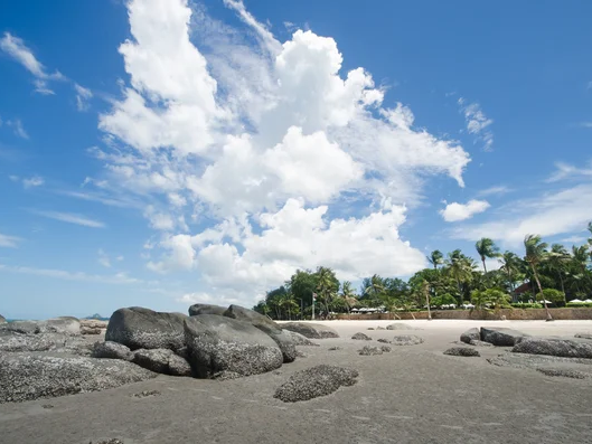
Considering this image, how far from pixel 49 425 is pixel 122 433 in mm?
1912

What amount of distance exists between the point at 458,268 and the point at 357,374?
225ft

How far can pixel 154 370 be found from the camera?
13118 millimetres

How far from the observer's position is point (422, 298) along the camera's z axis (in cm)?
7424

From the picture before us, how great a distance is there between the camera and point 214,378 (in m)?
12.3

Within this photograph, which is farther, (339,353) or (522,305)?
(522,305)

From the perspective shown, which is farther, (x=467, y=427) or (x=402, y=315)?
(x=402, y=315)

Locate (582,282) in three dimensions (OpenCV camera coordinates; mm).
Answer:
(67868, 14417, 77307)

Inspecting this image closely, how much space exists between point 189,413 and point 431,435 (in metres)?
5.57

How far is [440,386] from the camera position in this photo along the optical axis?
1037 cm

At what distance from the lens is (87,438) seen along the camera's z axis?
6.72 meters

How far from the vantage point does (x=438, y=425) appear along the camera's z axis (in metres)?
7.10

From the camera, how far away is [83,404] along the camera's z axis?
30.0 feet

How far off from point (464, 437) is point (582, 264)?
286ft

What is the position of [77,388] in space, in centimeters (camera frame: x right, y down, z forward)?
(-654, 503, 1037)

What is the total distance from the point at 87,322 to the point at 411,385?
50257 millimetres

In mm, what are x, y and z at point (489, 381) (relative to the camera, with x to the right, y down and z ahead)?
(6237, 5161, 10608)

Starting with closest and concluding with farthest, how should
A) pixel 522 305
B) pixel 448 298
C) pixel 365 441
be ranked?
pixel 365 441 < pixel 522 305 < pixel 448 298

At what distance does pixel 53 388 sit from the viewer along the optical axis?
10.0 m

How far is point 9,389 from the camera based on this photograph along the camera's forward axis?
949 centimetres

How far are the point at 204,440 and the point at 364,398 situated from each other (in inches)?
178

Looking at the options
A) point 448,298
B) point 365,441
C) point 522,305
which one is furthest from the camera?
point 448,298

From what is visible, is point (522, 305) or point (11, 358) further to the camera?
point (522, 305)
